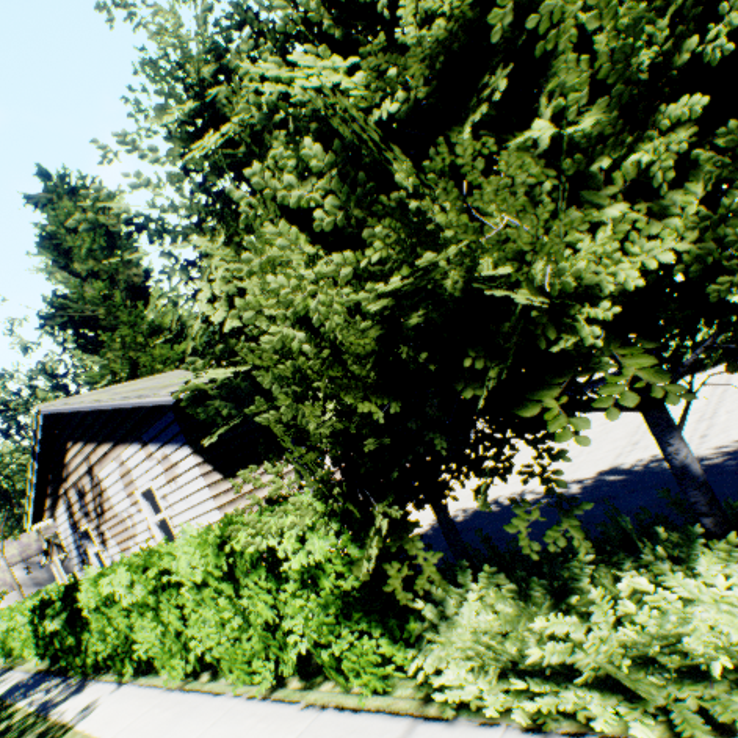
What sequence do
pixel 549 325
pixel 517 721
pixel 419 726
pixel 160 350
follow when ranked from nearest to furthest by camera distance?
pixel 549 325
pixel 517 721
pixel 419 726
pixel 160 350

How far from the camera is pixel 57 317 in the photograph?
2237 cm

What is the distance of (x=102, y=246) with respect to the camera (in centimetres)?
454

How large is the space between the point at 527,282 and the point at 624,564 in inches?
101

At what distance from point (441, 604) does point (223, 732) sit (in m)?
3.35

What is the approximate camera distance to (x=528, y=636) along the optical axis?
3428mm

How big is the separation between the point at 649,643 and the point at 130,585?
26.3 feet

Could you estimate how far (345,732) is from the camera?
4.42 m

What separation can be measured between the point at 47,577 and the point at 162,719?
86.2 meters

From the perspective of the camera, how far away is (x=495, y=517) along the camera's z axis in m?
9.36

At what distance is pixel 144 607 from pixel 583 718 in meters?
7.27

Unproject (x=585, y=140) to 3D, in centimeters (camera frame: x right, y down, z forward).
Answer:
(97, -103, 250)

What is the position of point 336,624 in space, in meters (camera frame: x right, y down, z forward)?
(-0.36, 2.69, 5.03)

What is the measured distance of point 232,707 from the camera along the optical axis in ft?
19.5

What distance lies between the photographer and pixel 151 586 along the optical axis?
24.7 ft

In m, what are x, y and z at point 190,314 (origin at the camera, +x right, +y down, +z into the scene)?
(-1.67, -0.49, 4.56)

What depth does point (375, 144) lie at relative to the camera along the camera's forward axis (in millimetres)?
3746

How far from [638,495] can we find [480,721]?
4.70 metres

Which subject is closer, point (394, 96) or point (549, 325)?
point (549, 325)

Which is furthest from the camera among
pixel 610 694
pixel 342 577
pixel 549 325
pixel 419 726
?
pixel 342 577

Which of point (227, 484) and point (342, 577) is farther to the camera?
point (227, 484)

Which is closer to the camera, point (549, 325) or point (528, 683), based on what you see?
point (549, 325)

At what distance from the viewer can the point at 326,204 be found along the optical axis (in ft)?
8.92
